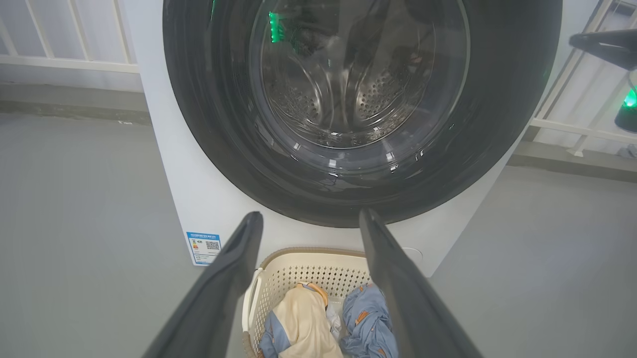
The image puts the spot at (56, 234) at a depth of 23 inches.
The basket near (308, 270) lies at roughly 20 inches from the camera.
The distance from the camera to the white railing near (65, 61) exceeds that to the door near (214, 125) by 27 inches.
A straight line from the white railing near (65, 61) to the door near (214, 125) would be 49 inches long.
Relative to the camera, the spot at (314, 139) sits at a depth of 17 inches.
